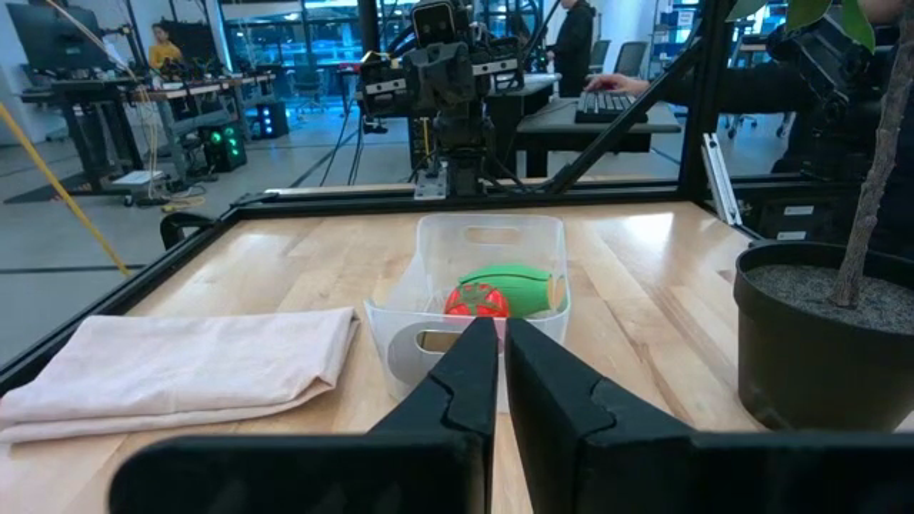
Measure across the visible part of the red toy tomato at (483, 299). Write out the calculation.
Actual span: about 4.8 cm
Opposite edges: (447, 299), (506, 299)
Apparent span = 506 - 447 = 59 px
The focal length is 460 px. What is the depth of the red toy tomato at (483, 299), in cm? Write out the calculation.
Depth = focal length * actual span / apparent span = 460 * 4.8 / 59 = 37.4 cm
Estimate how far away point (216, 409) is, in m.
0.32
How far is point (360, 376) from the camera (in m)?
0.36
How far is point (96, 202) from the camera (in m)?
3.59
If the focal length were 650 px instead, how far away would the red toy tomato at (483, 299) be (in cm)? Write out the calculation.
Depth = focal length * actual span / apparent span = 650 * 4.8 / 59 = 52.9 cm
